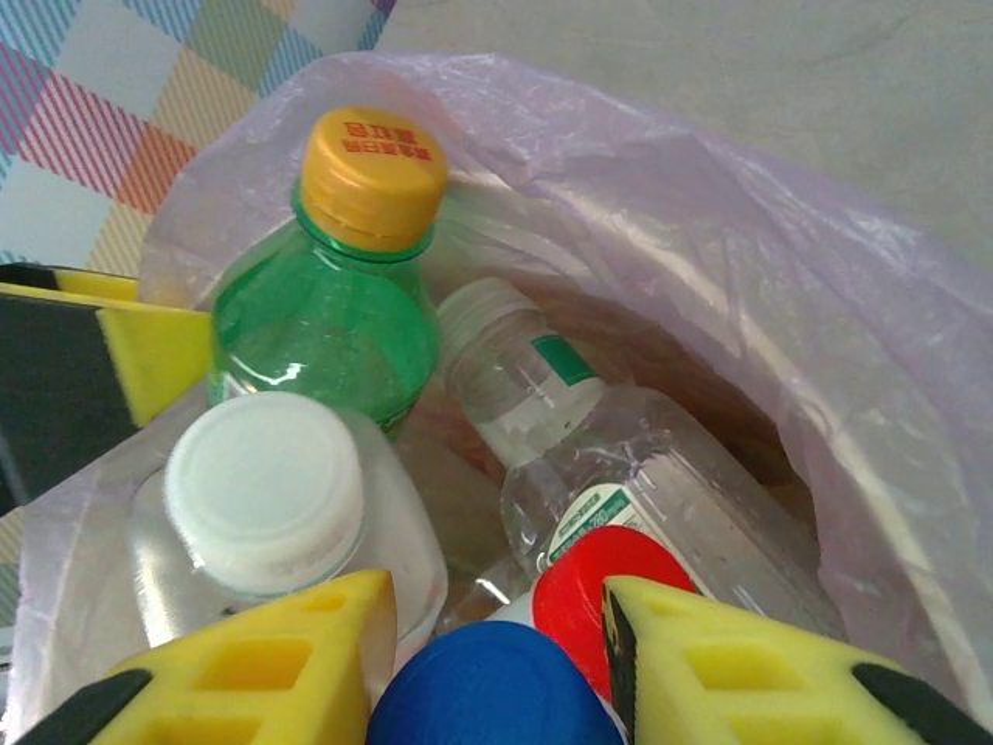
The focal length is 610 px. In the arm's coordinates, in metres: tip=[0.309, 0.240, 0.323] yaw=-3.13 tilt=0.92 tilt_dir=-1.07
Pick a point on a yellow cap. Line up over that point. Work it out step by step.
Yellow cap: at (373, 182)
Where the gripper would land: (583, 597)
Offset right in the image ≈ -0.020 m
Offset up in the image ≈ 0.076 m
Image right, in the arm's axes = (cos(yaw), sin(yaw)) = (cos(-3.13), sin(-3.13)) = (-1.000, -0.012)
Image up, in the arm's axes = (-sin(yaw), cos(yaw)) = (0.012, -1.000)
Move = offset right × image right + offset up × image up = -0.020 × (-1.000, -0.012) + 0.076 × (0.012, -1.000) = (0.021, -0.076) m
Goal = tip + move = (0.309, 0.240) + (0.021, -0.076) = (0.330, 0.164) m
Length of the move = √(0.021² + (-0.076)²) = 0.079 m
Lined up before the move (within 0.02 m)? 0.079 ≥ 0.02, so no
